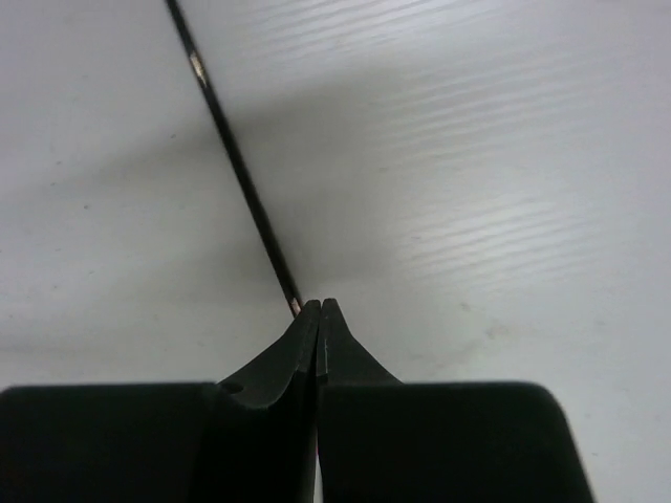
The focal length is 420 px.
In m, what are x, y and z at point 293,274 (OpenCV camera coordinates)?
(-0.018, 0.008, 0.167)

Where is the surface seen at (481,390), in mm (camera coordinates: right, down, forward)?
(12, 11, 33)

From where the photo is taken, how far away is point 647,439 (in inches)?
7.79

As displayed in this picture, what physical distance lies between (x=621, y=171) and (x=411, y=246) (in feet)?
0.257

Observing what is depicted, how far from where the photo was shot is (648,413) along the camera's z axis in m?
0.191

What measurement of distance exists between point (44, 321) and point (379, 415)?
0.655ft

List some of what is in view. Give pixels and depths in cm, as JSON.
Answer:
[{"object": "table", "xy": [419, 262], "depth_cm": 16.3}]

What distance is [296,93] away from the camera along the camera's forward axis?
0.139m

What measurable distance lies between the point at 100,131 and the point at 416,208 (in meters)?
0.117

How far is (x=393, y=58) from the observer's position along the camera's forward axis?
133 mm

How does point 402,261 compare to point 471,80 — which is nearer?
point 471,80

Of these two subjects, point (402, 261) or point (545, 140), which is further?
point (402, 261)

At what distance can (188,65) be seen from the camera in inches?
5.35

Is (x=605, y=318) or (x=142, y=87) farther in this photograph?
(x=605, y=318)

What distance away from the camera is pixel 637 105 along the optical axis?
136 millimetres

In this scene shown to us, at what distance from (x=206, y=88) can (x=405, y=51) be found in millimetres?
67

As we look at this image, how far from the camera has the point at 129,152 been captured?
0.149 metres

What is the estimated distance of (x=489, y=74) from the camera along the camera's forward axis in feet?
0.441
